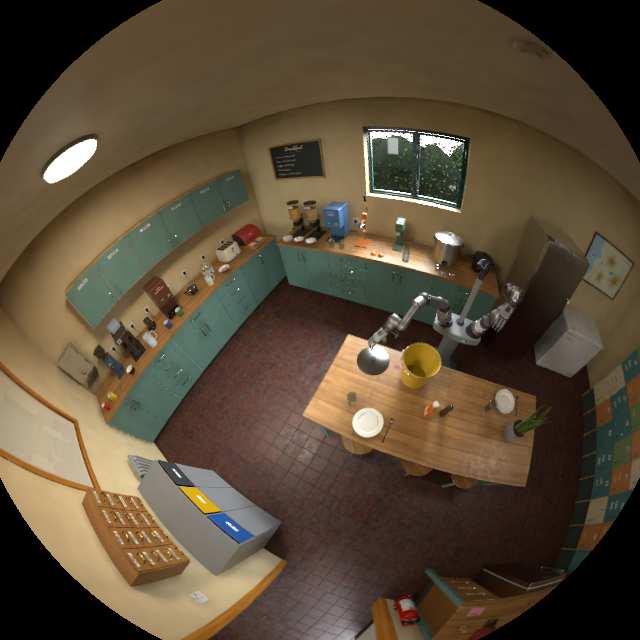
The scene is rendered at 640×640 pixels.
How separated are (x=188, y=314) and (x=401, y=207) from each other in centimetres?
281.3

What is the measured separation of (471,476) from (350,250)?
2.55 meters

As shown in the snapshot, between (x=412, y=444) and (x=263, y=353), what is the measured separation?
2133mm

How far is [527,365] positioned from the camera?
6.486 feet

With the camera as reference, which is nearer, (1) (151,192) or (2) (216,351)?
(1) (151,192)

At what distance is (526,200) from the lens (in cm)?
126.8

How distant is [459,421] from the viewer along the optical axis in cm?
121.0

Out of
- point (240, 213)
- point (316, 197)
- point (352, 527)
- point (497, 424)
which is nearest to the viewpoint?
point (497, 424)

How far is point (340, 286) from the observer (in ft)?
9.65

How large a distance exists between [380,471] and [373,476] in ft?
0.28

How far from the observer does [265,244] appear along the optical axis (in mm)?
2928

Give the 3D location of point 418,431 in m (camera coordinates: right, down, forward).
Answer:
(0.680, 0.769, 1.239)

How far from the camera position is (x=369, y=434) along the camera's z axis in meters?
1.28

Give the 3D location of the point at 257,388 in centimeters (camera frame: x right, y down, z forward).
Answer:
(-75.7, 83.0, 244.2)

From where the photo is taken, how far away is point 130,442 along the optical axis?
1.46 meters

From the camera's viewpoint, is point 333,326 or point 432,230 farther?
point 333,326

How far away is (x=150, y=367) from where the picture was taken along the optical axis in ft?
5.93

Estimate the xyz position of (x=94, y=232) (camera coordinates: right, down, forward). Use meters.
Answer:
(-2.351, -0.912, 1.206)

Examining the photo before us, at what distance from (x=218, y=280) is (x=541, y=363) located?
4.60 metres

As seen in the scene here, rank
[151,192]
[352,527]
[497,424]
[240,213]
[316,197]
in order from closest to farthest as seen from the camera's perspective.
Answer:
[497,424] < [352,527] < [151,192] < [316,197] < [240,213]

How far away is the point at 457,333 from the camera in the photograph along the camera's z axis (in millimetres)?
1634

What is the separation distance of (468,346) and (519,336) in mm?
740

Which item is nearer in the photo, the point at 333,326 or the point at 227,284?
the point at 227,284
